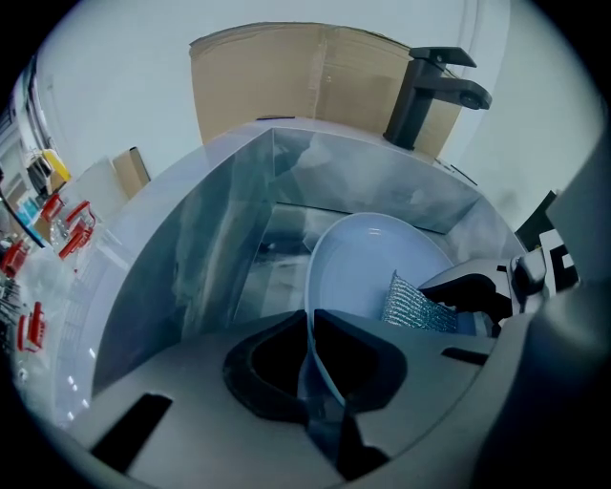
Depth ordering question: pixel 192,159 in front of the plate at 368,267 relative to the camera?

Yes.

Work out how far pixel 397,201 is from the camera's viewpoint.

Roughly 22.8 cm.

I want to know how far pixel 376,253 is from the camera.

Roughly 18.5 cm.

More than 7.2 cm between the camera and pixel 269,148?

Yes.

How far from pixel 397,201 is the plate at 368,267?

Roughly 14.7 cm.

